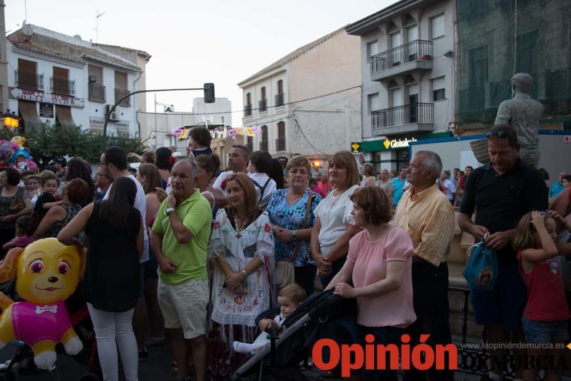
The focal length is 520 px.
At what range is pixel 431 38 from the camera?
2586 centimetres

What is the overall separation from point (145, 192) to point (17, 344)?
1.97 meters

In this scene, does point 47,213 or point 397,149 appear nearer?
point 47,213

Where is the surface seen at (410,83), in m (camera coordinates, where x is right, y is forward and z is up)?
(6.68, 27.55, 5.72)

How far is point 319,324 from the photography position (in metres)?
3.56

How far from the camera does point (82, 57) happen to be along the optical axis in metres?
35.6

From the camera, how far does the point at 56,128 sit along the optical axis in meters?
28.1

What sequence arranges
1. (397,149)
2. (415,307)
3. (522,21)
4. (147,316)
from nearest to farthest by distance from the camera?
1. (415,307)
2. (147,316)
3. (522,21)
4. (397,149)

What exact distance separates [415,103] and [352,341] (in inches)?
972

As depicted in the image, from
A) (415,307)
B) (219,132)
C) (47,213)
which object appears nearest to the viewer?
(415,307)

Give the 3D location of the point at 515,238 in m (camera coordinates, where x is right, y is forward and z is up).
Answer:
(1.65, 3.72, -0.35)

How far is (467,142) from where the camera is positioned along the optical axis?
15.4m

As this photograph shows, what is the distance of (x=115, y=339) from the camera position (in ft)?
14.0

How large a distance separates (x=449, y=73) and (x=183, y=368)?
23.3 m

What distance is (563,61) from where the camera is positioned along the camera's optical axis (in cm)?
1800

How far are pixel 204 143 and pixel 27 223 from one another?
2196 mm

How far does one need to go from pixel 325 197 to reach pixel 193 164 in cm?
124

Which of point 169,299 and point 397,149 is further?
point 397,149

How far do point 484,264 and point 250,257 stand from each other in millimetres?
1905

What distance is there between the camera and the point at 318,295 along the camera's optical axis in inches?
141

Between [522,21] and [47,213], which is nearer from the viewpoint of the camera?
[47,213]

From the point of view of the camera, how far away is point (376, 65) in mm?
29234

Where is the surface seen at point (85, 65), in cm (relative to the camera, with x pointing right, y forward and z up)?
(-1391, 3600, 867)
